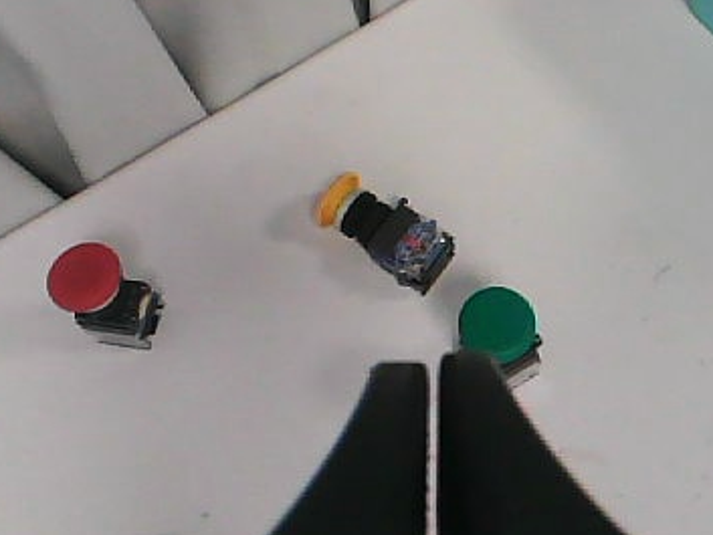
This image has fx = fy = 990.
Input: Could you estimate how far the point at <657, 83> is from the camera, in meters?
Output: The camera is 0.604 meters from the point at <657, 83>.
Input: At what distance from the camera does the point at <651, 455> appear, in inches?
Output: About 20.6 inches from the camera.
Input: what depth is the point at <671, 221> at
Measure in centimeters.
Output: 56.9 centimeters or so.
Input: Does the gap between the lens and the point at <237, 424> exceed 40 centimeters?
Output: yep
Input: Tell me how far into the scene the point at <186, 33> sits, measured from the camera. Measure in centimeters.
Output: Roughly 59.6 centimeters.
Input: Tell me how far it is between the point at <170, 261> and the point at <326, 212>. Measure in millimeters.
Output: Roughly 105 millimeters.
